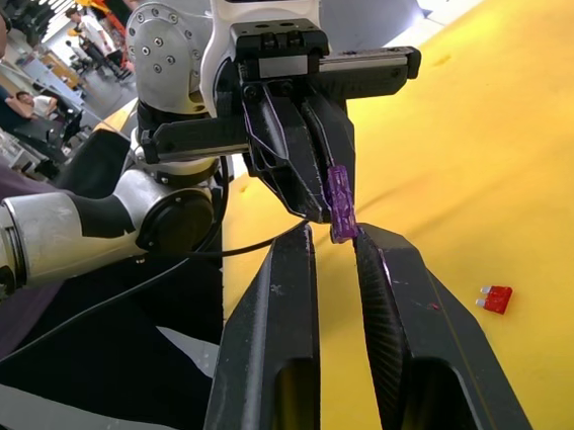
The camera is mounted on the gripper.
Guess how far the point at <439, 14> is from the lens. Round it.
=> 0.61 m
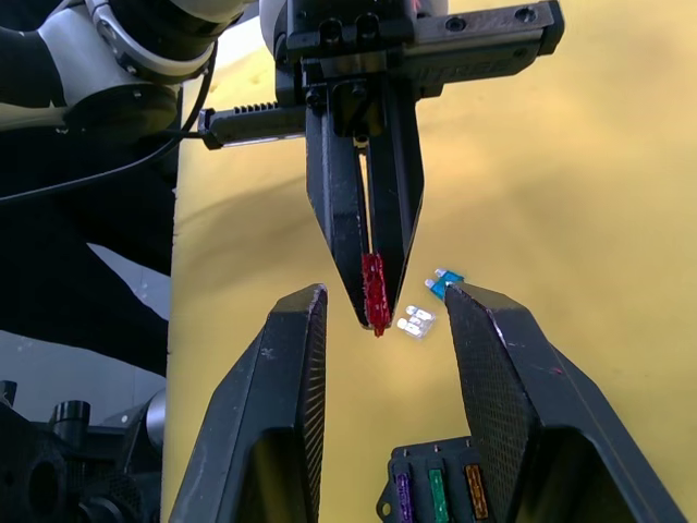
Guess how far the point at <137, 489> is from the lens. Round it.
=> 0.33 m
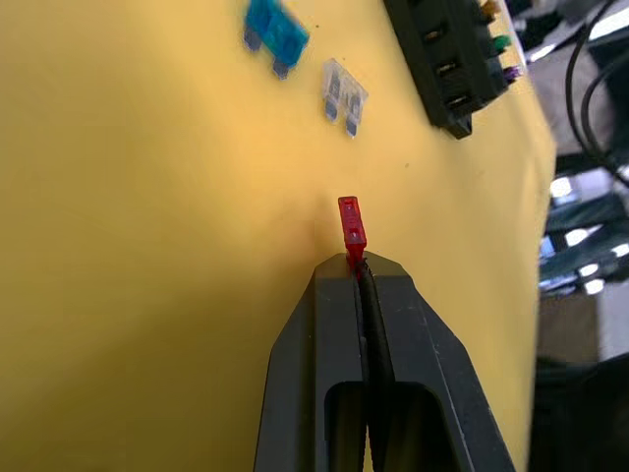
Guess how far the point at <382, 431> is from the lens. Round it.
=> 0.06 m
